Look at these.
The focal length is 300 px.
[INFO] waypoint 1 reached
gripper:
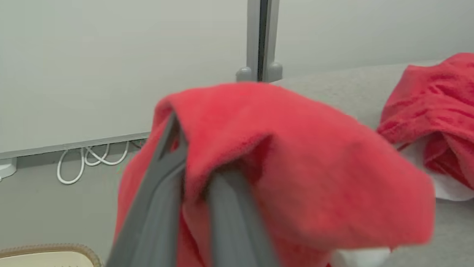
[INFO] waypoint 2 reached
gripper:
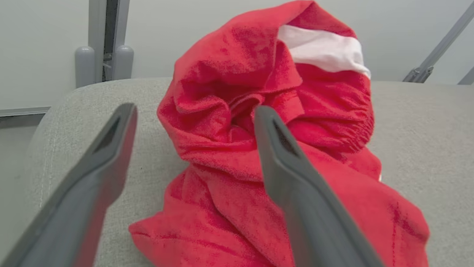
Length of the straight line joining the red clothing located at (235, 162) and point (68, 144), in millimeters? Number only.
195
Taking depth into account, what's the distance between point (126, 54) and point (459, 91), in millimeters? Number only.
708
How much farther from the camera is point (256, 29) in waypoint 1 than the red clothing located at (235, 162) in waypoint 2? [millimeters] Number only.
514
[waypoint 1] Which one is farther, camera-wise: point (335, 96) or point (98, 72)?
point (98, 72)
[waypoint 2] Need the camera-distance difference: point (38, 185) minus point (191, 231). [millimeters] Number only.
76
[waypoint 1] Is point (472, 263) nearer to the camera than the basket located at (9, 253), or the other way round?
point (472, 263)
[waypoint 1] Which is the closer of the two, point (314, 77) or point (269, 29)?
point (314, 77)
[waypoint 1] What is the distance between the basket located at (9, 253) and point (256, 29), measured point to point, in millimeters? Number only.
643
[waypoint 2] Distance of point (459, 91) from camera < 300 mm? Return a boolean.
false
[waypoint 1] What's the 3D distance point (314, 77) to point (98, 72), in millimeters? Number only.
479
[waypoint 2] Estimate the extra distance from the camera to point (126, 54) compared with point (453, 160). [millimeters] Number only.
170
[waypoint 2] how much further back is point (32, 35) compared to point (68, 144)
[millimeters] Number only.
210
